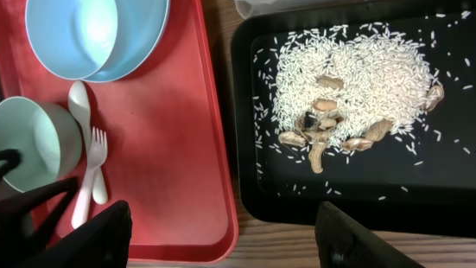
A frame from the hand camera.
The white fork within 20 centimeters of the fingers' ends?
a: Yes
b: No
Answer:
b
